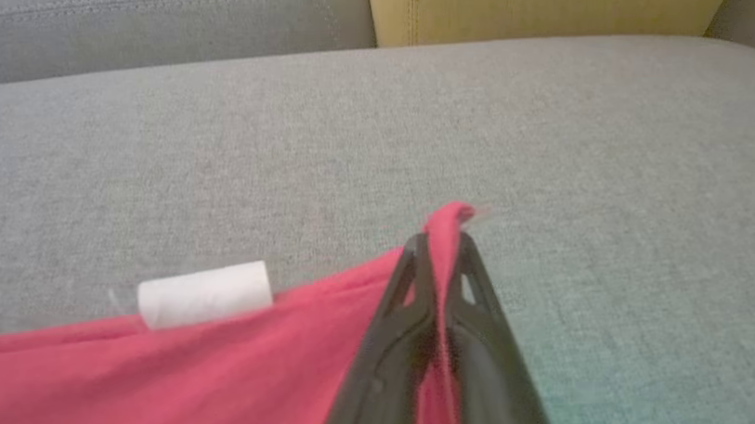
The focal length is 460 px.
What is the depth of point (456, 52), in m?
0.280
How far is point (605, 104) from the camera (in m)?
0.237
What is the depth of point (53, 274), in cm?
15.4
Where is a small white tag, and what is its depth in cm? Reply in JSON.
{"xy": [207, 295], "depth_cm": 15.1}
